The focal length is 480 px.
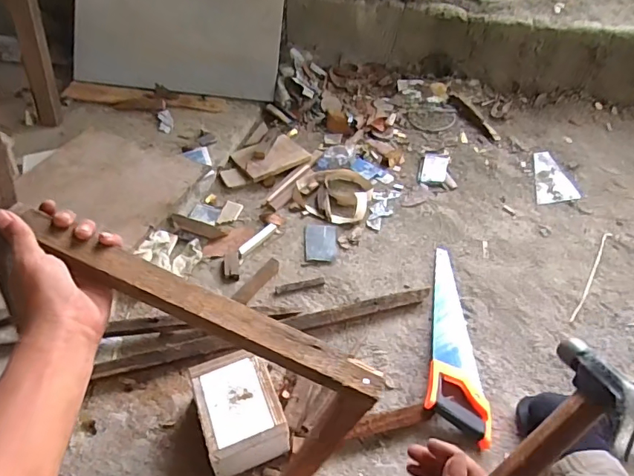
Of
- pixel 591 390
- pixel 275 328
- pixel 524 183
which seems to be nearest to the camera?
pixel 591 390

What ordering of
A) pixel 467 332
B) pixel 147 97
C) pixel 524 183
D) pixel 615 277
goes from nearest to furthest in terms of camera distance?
pixel 467 332
pixel 615 277
pixel 524 183
pixel 147 97

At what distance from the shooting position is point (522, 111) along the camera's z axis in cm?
146.1

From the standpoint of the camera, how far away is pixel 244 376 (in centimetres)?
78.0

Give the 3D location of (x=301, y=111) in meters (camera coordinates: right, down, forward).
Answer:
(-0.046, -0.374, 1.411)

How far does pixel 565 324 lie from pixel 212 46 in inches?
47.29

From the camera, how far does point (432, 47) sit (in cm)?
150.9

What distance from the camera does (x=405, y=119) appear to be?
141.3cm

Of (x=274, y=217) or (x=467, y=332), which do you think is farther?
(x=274, y=217)

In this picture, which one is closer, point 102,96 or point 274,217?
point 274,217

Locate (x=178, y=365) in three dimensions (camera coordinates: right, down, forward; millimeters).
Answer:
(-258, 237, 888)

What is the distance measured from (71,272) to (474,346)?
2.562 feet

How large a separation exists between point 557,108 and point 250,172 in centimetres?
97.7

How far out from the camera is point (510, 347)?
954mm

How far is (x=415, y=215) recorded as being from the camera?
1.182 metres

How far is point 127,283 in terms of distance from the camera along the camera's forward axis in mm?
417

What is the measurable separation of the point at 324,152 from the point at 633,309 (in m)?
0.805

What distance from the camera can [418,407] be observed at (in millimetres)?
837

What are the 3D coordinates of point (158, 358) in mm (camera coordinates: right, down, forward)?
(-292, 222, 884)

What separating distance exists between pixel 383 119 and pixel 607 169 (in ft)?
2.041

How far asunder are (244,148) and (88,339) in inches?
37.95

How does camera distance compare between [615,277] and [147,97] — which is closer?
[615,277]

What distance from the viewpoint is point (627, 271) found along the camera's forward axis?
108.2 centimetres
